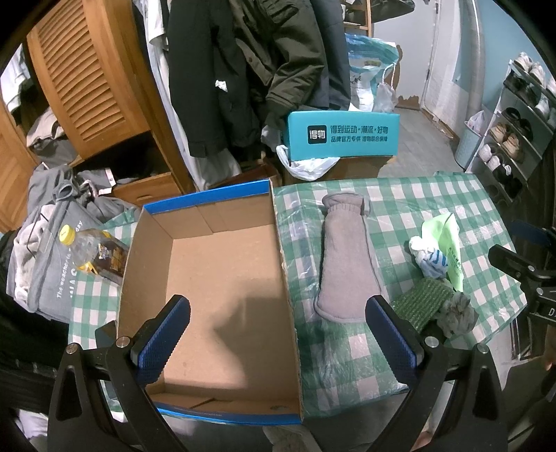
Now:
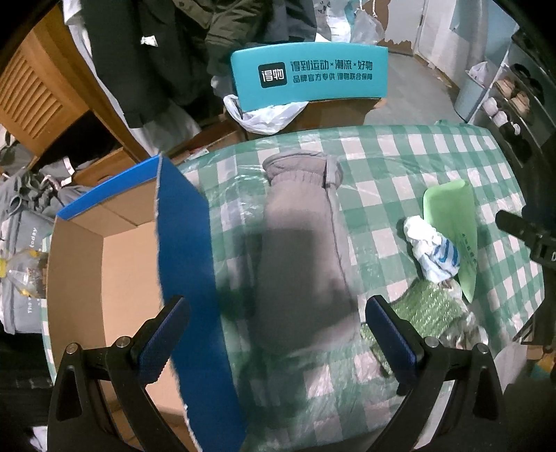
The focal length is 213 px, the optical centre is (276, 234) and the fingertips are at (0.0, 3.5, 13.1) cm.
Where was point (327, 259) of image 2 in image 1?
[364, 260]
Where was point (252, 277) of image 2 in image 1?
[314, 271]
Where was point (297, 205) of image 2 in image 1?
[346, 225]
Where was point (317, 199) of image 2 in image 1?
[357, 222]
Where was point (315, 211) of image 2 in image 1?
[356, 230]
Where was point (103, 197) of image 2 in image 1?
[200, 201]
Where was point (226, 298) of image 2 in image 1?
[295, 284]
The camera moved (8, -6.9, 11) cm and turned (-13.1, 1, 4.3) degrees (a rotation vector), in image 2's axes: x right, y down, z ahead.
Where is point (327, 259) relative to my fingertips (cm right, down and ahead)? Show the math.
In image 1: (364, 260)
Lens distortion: small
With the camera's turn undone = (364, 260) rotated by (13.1, -1, -4.3) degrees = (360, 205)
Parallax in y = 205 - 259 = -54 px
Pixels from centre = 205 - 234 = -29 px
Depth = (focal length × move down - pixels from centre × move ahead) / parallax = (213 × (-6.9) - (-29) × 11) / (-54) = (-1469.7 - (-319)) / (-54) = -1150.7 / (-54) = 21.3 cm
Right of the camera = (x - centre x) × depth / focal length = (327 - 276) × 21.3 / 213 = 5.1 cm
Down from the camera = (y - centre y) × depth / focal length = (259 - 234) × 21.3 / 213 = 2.5 cm
From the fingertips = (right, down, depth) - fingertips = (5.1, 2.5, 21.3) - (0.0, 3.5, 13.1) = (5.1, -1.0, 8.2) cm
Would closing now pinch that exact spot? no
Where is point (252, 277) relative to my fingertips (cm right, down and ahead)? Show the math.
In image 1: (314, 271)
Lens distortion: small
With the camera's turn undone = (314, 271) rotated by (13.1, -1, -4.3) degrees = (311, 219)
Parallax in x = 311 - 252 = 59 px
Pixels from centre = 311 - 276 = 35 px
Depth = (focal length × move right - pixels from centre × move ahead) / parallax = (213 × 8 - 35 × 11) / 59 = (1704 - 385) / 59 = 1319 / 59 = 22.4 cm
Right of the camera ≈ -2.6 cm
Down from the camera ≈ 4.7 cm
From the fingertips = (right, down, depth) - fingertips = (-2.6, 4.7, 22.4) - (0.0, 3.5, 13.1) = (-2.6, 1.2, 9.3) cm
Would closing now pinch that exact spot? no
